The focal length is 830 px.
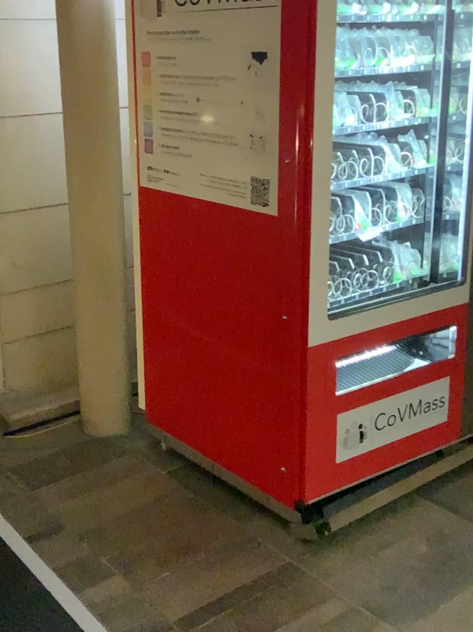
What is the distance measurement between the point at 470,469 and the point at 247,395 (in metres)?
0.95

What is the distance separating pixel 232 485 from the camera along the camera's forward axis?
3.01 m

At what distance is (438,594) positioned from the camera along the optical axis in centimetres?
248

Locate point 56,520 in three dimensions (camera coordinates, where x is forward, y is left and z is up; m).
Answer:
(2.81, 0.61, -0.68)

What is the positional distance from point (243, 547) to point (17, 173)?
1.83 metres

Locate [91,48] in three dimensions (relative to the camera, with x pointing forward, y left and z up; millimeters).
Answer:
(2871, 515, 955)

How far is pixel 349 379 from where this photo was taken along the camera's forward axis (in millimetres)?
2824

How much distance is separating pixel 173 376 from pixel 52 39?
1.49 m

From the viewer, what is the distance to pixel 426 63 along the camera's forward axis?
3739 mm

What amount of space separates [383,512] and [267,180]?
3.94ft

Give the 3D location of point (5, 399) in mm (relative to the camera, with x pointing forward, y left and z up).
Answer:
(3662, 1024, -370)

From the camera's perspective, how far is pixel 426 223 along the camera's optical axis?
386 centimetres

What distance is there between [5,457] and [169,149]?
1.37 m

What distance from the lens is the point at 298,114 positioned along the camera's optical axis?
2303 millimetres

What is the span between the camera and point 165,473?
316 cm

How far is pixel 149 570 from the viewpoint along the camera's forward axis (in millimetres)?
2568

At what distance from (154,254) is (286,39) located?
1044mm

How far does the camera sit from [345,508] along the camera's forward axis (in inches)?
112
